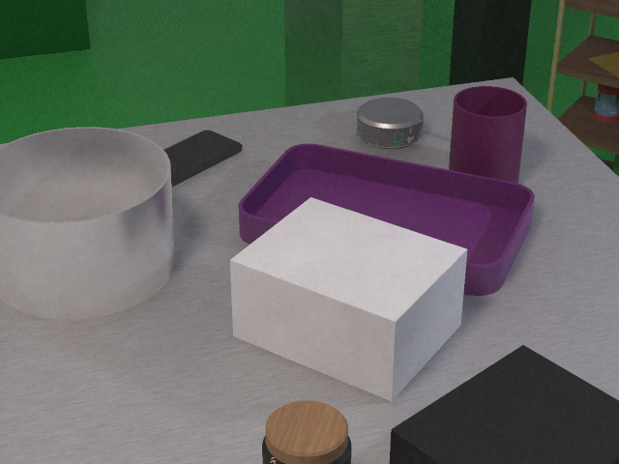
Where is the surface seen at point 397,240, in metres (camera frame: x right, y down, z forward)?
(0.084, 0.008, 1.119)

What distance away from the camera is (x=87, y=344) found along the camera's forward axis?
1.13 metres

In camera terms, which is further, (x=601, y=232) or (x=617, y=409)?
(x=601, y=232)

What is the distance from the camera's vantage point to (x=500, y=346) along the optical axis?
3.696 feet

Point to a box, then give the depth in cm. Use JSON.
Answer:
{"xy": [348, 296], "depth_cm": 104.0}

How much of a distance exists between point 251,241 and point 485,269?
0.26m

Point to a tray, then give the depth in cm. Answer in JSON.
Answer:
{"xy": [400, 202], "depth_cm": 135.1}

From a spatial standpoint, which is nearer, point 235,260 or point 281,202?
point 235,260

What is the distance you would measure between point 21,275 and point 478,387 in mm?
462

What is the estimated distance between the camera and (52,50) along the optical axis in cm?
381.2

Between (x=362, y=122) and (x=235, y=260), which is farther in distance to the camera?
(x=362, y=122)

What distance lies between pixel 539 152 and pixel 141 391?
641 mm

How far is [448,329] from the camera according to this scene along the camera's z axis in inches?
44.37

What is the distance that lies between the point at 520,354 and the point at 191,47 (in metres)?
2.98

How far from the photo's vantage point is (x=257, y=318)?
1107 mm

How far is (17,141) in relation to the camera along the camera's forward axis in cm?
124.1

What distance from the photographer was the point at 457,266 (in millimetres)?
1098

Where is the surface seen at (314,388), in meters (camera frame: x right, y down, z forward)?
(0.005, 0.144, 1.074)

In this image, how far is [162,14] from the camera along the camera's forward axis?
4113 millimetres
